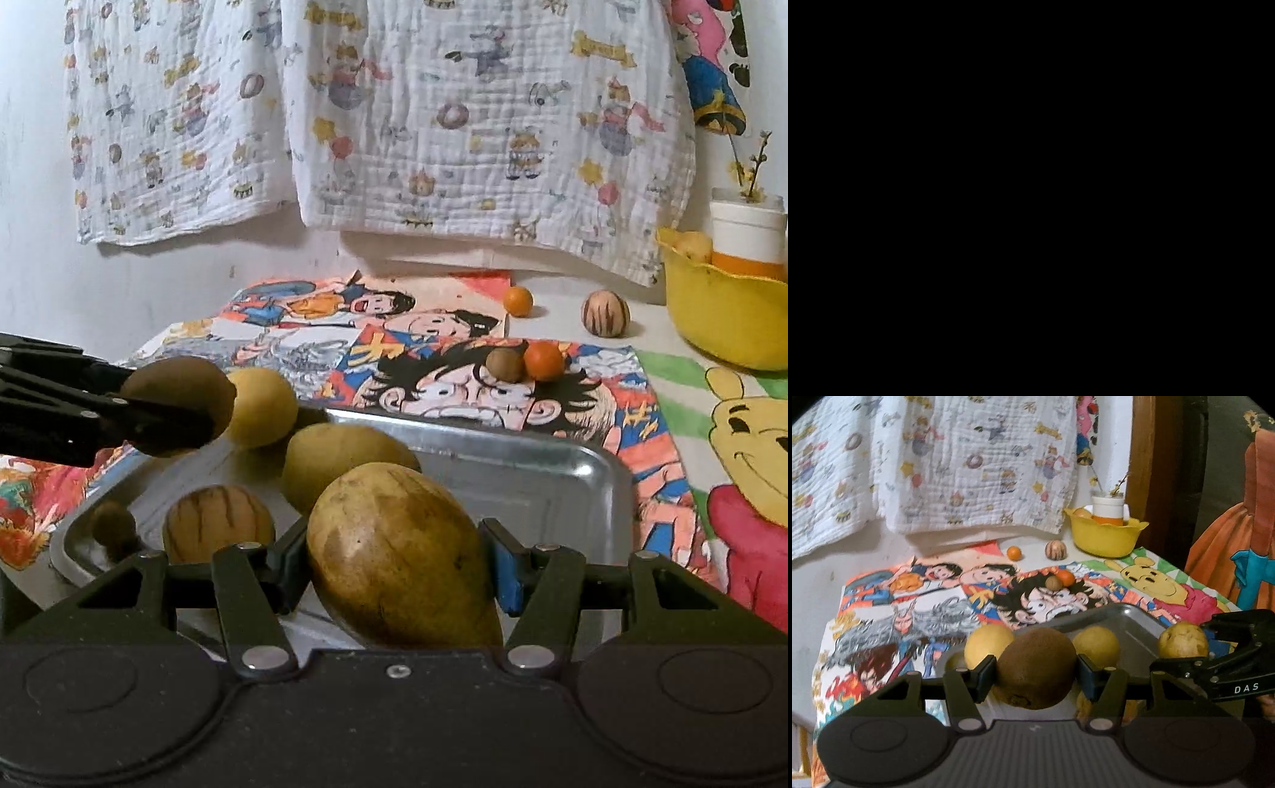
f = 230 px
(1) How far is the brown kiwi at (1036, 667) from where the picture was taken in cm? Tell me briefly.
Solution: Around 12.8 centimeters.
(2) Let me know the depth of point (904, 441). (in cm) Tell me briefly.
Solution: Somewhere near 25.8 centimeters.
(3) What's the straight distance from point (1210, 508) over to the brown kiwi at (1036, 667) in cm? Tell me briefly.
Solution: roughly 77.8 centimeters
